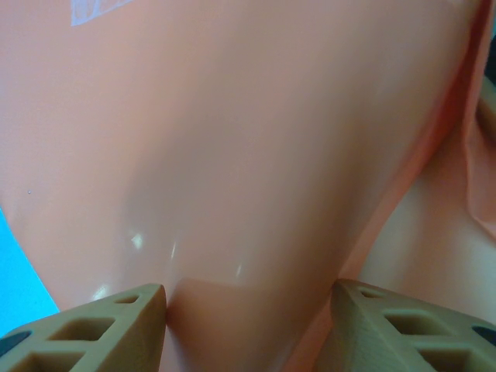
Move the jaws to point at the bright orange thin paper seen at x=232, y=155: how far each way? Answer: Needs 0.4 centimeters left and 4.1 centimeters up to point at the bright orange thin paper seen at x=232, y=155.
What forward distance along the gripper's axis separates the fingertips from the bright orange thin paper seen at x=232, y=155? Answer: 1.4 centimeters or so.
